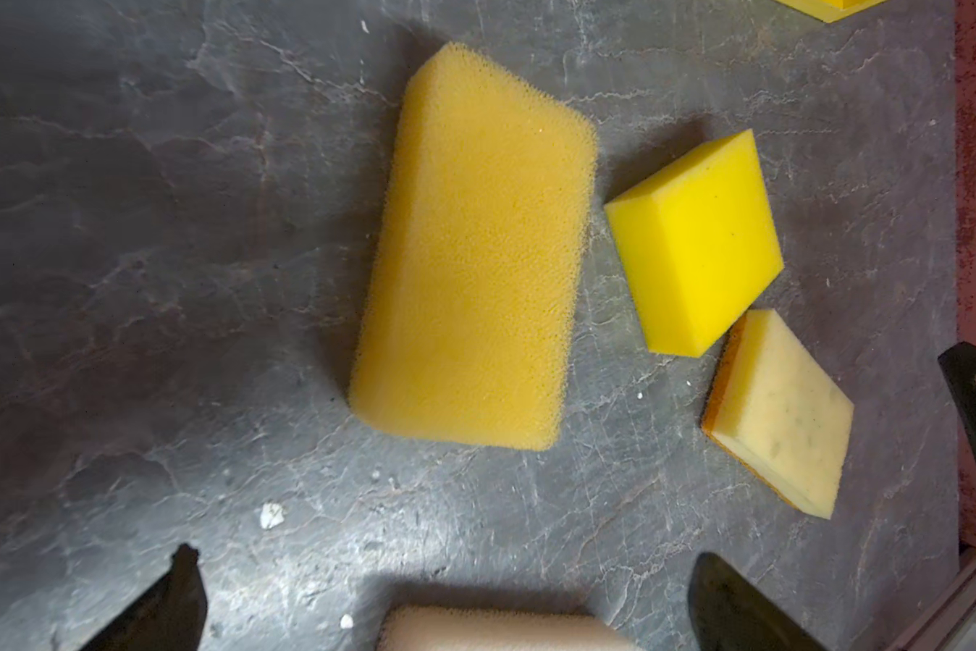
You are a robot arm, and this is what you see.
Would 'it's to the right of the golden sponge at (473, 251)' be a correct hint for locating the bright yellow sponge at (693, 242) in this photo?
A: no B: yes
B

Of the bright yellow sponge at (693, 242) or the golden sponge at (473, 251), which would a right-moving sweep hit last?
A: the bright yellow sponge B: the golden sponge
A

